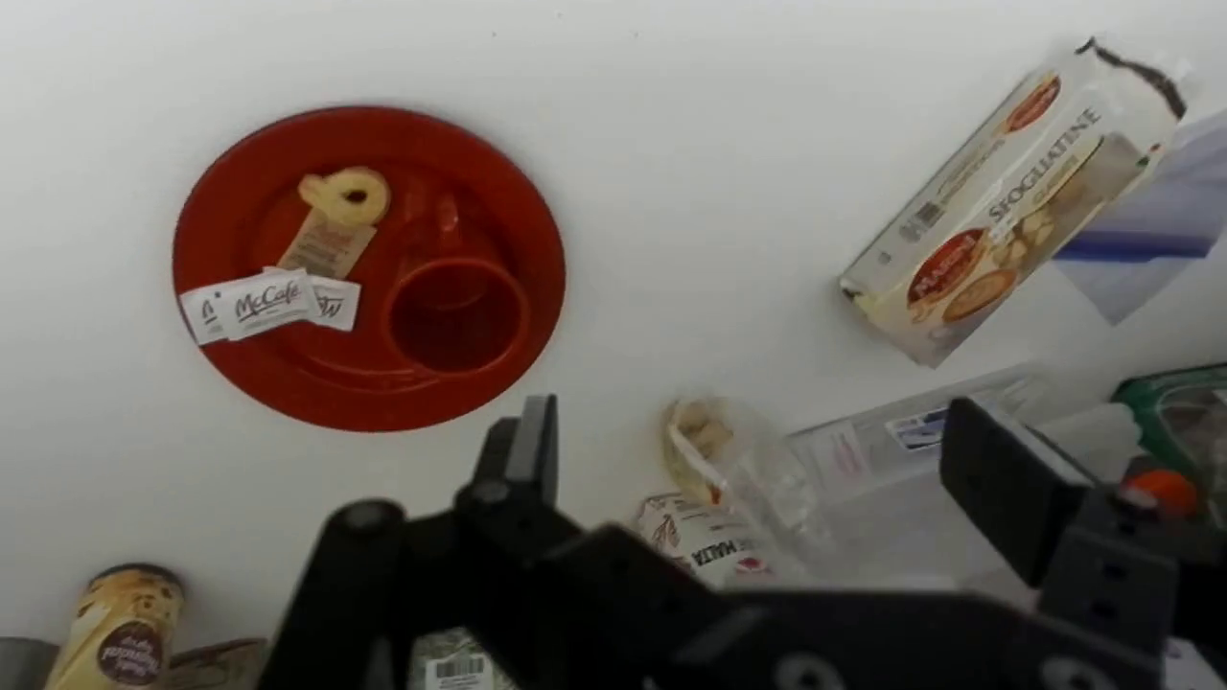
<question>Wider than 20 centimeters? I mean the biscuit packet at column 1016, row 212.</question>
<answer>no</answer>
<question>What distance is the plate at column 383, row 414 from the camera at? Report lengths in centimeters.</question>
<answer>around 55.0 centimeters</answer>
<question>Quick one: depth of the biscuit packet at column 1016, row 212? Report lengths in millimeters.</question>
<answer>around 531 millimeters</answer>
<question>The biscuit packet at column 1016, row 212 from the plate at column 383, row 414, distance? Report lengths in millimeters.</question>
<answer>around 508 millimeters</answer>
